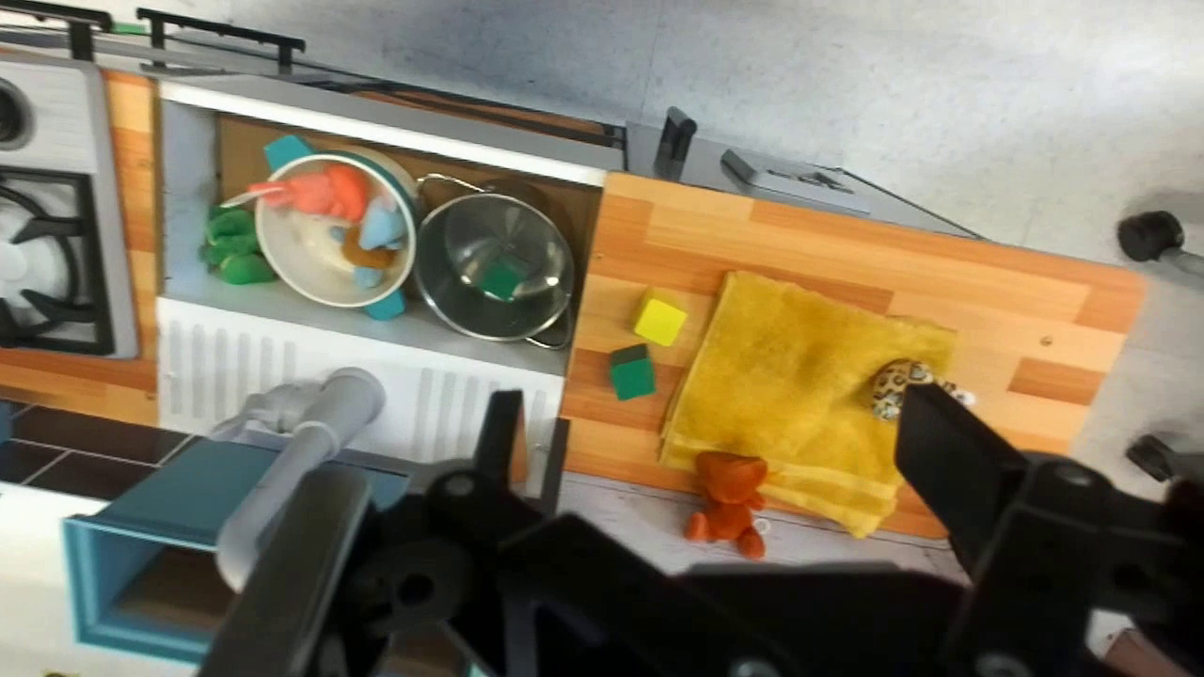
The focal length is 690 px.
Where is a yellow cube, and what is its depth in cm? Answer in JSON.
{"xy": [661, 322], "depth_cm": 50.3}
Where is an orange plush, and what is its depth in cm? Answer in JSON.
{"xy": [732, 480], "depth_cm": 52.0}
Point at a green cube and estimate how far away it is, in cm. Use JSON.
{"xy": [632, 373], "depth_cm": 52.6}
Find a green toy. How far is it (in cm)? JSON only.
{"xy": [236, 247], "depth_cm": 58.6}
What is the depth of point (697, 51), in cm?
101.7
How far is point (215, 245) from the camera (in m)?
0.580
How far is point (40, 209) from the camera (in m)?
0.497
